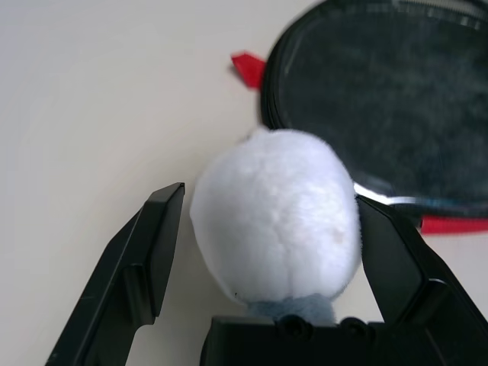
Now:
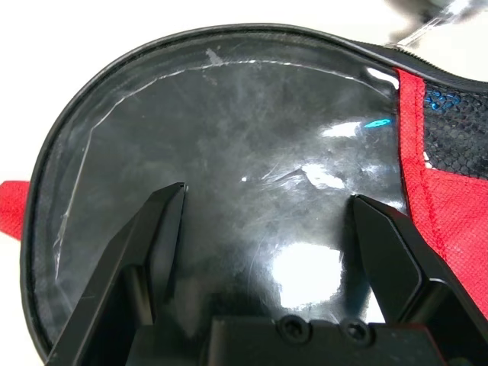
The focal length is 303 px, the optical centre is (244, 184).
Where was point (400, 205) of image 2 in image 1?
out of view
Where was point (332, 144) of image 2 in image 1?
out of view
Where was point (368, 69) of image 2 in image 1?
out of view
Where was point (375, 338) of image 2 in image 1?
on the gripper
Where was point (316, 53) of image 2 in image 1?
out of view
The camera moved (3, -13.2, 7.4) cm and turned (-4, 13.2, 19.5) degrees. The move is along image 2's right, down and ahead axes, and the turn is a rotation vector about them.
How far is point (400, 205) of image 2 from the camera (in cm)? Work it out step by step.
Same point in image 1: out of view, so can't triangulate
Estimated depth ≈ 14.2 cm
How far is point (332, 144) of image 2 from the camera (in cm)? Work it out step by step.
Same point in image 1: out of view, so can't triangulate
Estimated depth ≈ 14.0 cm
